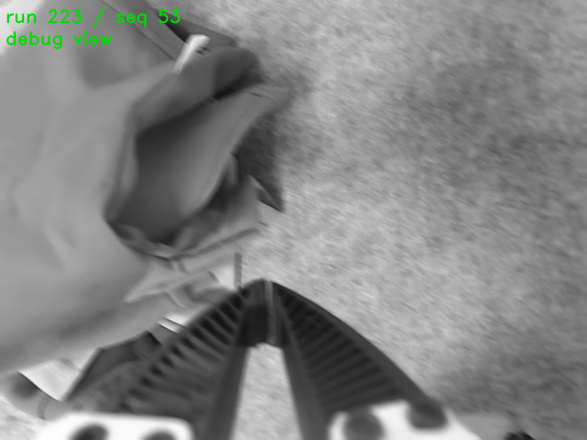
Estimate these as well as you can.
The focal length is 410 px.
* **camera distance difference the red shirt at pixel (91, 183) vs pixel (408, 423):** 5.3 cm
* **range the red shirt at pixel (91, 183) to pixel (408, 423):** 10.8 cm
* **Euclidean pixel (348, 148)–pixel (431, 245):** 7.4 cm
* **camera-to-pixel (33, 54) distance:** 19.1 cm
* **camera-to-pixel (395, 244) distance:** 24.4 cm
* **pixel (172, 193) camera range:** 15.7 cm
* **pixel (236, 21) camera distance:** 25.3 cm
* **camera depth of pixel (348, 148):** 24.6 cm
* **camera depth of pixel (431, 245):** 24.1 cm
